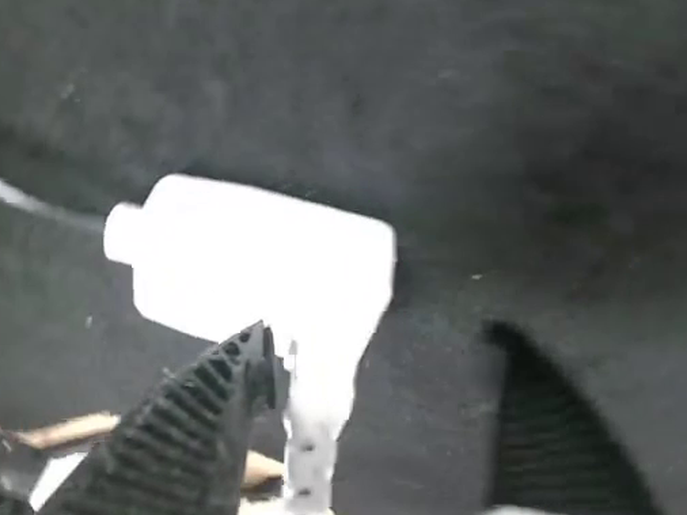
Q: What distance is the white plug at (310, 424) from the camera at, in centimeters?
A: 11.7
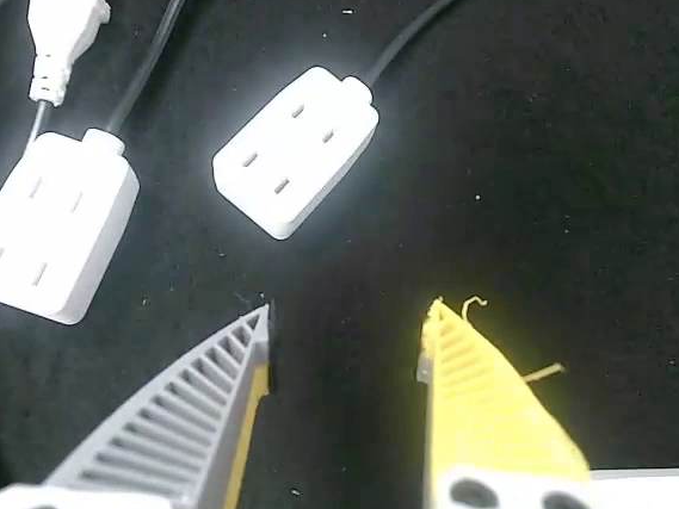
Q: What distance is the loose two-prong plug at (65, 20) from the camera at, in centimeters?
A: 17.1
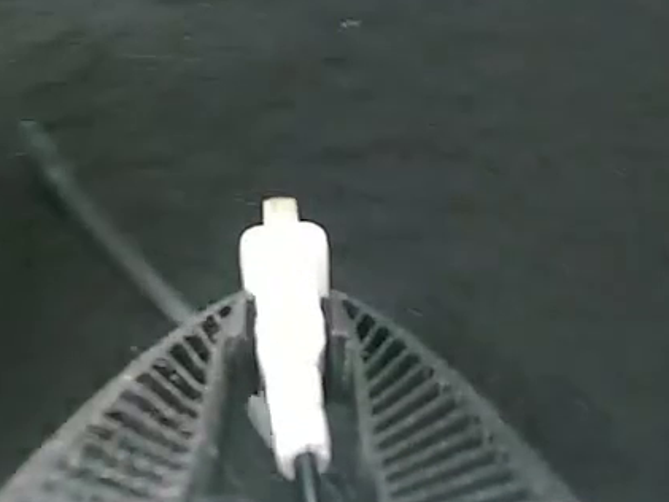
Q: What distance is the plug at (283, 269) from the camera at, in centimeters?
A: 12.9
